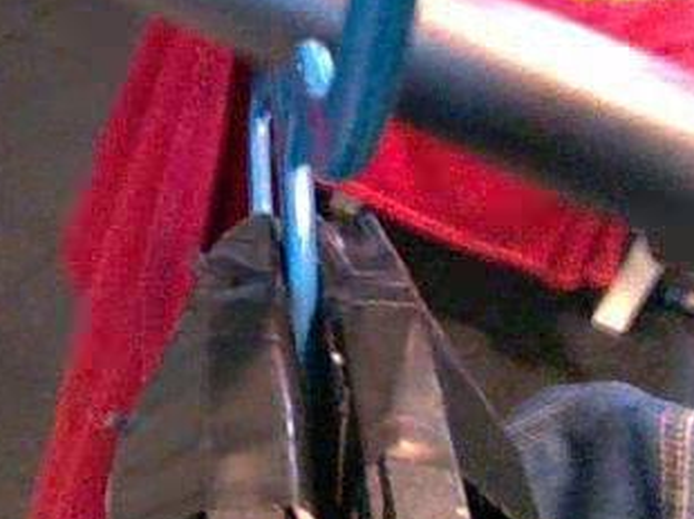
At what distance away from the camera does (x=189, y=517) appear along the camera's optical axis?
0.213ft

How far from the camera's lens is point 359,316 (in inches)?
3.17

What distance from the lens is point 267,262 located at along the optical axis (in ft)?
0.281

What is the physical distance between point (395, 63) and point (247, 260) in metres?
0.028

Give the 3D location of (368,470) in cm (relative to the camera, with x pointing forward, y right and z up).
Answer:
(7.0, 0.1, -1.5)

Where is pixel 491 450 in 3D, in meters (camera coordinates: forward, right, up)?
(0.074, 0.011, -0.014)

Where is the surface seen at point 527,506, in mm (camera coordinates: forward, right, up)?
(73, 13, -18)

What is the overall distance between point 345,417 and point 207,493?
0.015 m

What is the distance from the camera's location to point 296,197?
8.9 cm

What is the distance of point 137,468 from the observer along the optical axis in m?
0.071

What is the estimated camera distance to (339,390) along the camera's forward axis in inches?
3.07

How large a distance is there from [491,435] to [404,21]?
0.109 feet

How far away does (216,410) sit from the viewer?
70 millimetres

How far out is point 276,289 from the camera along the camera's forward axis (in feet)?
0.268

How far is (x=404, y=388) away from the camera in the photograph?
0.075 metres
